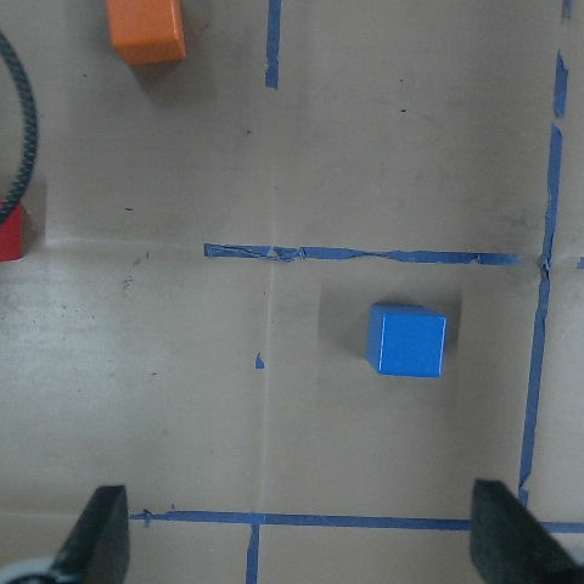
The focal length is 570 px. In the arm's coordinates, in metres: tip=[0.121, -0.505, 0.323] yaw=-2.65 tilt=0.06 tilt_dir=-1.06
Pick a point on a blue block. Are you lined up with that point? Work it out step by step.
Blue block: at (406, 335)
Where the gripper would land: (270, 339)
Offset right in the picture ≈ 0.104 m
Offset up in the picture ≈ 0.008 m
Picture right, in the arm's axes = (cos(yaw), sin(yaw)) = (cos(-2.65), sin(-2.65)) = (-0.882, -0.472)
Picture up, in the arm's axes = (-sin(yaw), cos(yaw)) = (0.472, -0.882)
Move = offset right × picture right + offset up × picture up = 0.104 × (-0.882, -0.472) + 0.008 × (0.472, -0.882) = (-0.088, -0.056) m
Target = tip + move = (0.121, -0.505) + (-0.088, -0.056) = (0.033, -0.561) m
Distance to move = √((-0.088)² + (-0.056)²) = 0.104 m
Lined up (within 0.02 m)? 0.104 ≥ 0.02, so no
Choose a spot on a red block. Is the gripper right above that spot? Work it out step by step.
Red block: at (1, 246)
Where the gripper would land: (270, 339)
Offset right in the picture ≈ -0.212 m
Offset up in the picture ≈ 0.084 m
Picture right, in the arm's axes = (cos(yaw), sin(yaw)) = (cos(-2.65), sin(-2.65)) = (-0.882, -0.472)
Picture up, in the arm's axes = (-sin(yaw), cos(yaw)) = (0.472, -0.882)
Move = offset right × picture right + offset up × picture up = -0.212 × (-0.882, -0.472) + 0.084 × (0.472, -0.882) = (0.227, 0.026) m
Target = tip + move = (0.121, -0.505) + (0.227, 0.026) = (0.348, -0.479) m
Distance to move = √(0.227² + 0.026²) = 0.228 m
Lined up (within 0.02 m)? 0.228 ≥ 0.02, so no
